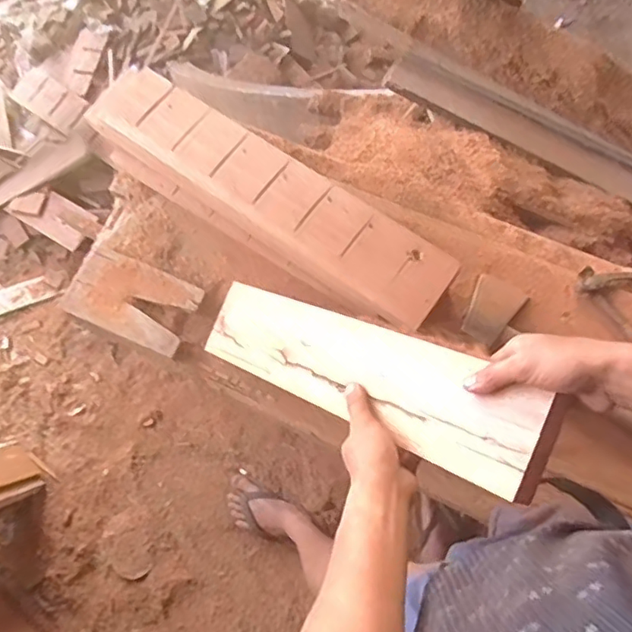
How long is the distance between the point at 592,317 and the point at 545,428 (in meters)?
0.386

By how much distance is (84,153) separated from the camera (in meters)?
1.534

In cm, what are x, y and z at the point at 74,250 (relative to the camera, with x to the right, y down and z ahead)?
(-65.0, -17.7, 155.3)

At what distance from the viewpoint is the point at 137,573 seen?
1.377m

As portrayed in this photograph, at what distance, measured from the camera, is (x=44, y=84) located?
1622mm

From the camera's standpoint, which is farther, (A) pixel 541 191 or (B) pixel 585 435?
(A) pixel 541 191

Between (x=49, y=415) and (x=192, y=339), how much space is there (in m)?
0.806

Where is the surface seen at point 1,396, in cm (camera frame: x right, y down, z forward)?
(-81.6, 21.0, 150.1)

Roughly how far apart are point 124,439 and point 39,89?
3.303 feet

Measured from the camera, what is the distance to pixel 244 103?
1396 mm

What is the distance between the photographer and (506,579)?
1.239ft

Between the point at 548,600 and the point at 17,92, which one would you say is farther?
the point at 17,92

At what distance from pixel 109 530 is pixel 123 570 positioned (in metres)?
0.098

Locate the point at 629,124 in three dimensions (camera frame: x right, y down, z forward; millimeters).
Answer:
(564, -345, 1039)

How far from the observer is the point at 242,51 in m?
1.675

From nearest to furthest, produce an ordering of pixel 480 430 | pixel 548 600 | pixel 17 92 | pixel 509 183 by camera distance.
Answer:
1. pixel 548 600
2. pixel 480 430
3. pixel 509 183
4. pixel 17 92

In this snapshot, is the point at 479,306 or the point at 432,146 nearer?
the point at 479,306

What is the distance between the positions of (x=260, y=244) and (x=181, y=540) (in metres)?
0.859

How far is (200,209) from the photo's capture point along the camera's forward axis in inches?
36.32

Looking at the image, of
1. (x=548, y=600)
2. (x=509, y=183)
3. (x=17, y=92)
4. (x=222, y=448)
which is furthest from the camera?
(x=17, y=92)

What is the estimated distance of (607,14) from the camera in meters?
1.868

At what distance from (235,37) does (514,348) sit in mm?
1493

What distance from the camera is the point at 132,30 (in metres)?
1.681
